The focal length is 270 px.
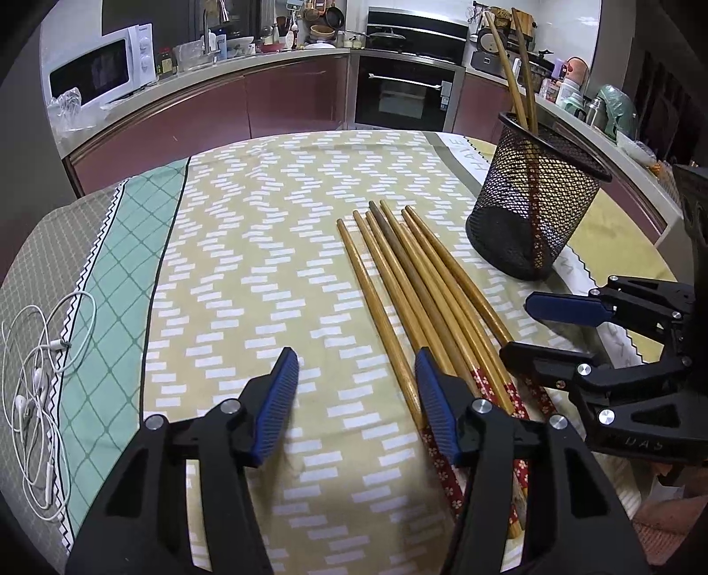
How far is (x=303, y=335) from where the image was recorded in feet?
0.446

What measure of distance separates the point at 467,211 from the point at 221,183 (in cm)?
22.2

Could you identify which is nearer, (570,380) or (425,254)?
(570,380)

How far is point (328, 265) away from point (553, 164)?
5.90 inches

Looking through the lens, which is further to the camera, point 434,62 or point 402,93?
point 402,93

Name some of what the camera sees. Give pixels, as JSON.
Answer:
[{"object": "chopsticks", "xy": [447, 460]}]

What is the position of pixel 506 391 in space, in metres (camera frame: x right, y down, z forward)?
(0.078, 0.054, 0.118)

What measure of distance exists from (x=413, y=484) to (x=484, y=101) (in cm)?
231.3

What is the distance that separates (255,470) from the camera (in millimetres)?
90

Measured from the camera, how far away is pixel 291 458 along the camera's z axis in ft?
0.317

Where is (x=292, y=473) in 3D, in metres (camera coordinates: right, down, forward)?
(-0.027, 0.079, 0.092)

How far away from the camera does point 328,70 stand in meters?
1.403

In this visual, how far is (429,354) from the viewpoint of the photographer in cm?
11.7

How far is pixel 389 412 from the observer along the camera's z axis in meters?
0.114

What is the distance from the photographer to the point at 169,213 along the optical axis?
0.191 meters

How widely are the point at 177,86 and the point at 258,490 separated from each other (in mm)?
882

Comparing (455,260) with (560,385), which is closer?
(560,385)

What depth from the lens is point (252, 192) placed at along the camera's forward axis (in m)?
0.207
